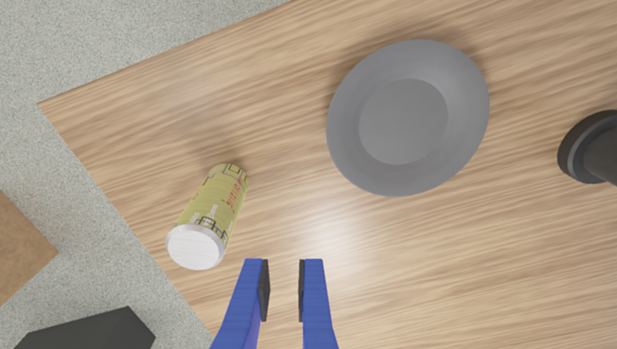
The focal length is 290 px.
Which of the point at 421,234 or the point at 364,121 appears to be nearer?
the point at 364,121

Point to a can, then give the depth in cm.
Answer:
(208, 219), 26.6 cm

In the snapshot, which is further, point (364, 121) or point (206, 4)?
point (206, 4)

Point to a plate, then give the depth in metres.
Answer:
[407, 118], 0.342 metres

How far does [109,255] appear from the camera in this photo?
60.26 inches

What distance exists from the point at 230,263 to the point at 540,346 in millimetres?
579

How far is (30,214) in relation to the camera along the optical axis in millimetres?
1415

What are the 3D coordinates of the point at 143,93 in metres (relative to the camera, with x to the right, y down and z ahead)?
(-0.186, -0.092, 0.332)

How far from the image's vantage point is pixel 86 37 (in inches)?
42.15

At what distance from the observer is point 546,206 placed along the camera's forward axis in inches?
15.86

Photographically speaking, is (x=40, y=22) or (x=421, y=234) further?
(x=40, y=22)

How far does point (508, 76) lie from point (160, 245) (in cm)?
49.6

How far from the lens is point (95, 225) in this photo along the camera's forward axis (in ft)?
4.745

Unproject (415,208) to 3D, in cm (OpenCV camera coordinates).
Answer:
(14.7, 4.7, 40.3)

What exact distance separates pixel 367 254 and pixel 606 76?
0.350 metres

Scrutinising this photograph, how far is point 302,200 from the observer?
0.397 m

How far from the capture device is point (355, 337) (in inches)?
20.69

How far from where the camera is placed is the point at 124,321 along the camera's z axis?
64.68 inches

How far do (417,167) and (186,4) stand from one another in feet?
3.420
